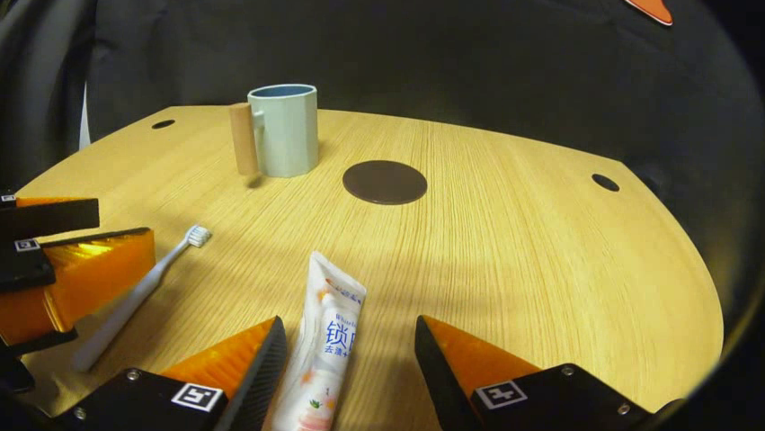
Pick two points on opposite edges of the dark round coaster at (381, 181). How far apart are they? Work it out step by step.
Physical size ≈ 8.8 cm
Opposite edges: (343, 182), (426, 182)
Size in pixels = 426 - 343 = 83 px
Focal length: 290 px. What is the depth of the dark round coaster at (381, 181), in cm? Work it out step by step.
Distance from the camera = focal length · physical size / size in pixels = 290 · 8.8 / 83 = 30.7 cm
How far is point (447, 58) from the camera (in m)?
0.38
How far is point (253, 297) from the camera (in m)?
0.18
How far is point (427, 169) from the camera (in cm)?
32.7
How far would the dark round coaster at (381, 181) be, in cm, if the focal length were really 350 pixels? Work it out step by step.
Distance from the camera = focal length · physical size / size in pixels = 350 · 8.8 / 83 = 37.1 cm
